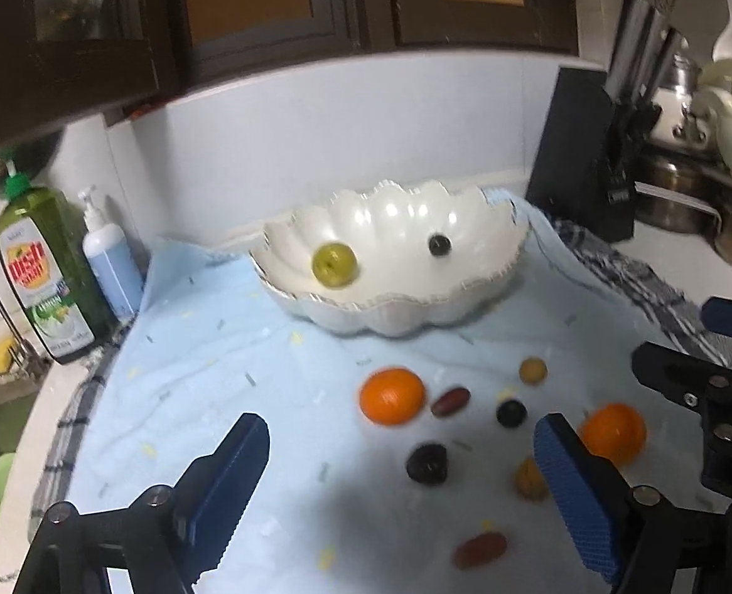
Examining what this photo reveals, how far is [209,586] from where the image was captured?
0.170 meters

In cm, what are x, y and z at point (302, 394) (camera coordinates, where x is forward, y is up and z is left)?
(30.2, -7.8, 5.2)

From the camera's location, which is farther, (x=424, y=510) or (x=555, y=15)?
(x=555, y=15)

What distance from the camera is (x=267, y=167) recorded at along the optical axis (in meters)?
0.473

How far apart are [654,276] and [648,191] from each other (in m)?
0.151

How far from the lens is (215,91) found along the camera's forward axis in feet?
1.324

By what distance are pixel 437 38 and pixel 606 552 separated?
2.048 feet

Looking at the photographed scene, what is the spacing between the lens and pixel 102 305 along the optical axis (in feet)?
1.376

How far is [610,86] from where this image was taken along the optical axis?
0.318 m

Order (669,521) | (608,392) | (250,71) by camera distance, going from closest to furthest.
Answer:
(669,521) → (608,392) → (250,71)

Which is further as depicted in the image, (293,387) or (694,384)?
(293,387)

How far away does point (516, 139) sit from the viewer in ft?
1.765

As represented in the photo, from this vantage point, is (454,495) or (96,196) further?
(96,196)

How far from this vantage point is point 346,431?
0.867ft

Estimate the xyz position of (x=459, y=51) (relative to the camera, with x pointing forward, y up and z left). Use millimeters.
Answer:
(462, 355, -126)

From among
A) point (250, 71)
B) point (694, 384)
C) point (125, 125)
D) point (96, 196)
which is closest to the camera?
point (694, 384)

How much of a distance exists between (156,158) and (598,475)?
0.528 meters

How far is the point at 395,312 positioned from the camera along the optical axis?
0.945 feet

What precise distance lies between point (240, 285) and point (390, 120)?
0.957 feet

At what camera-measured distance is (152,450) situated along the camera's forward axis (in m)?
0.265

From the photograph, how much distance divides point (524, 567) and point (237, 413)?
0.783 feet

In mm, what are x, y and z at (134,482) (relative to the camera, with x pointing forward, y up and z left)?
(239, -142, 187)

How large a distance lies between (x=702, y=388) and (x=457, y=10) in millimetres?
606
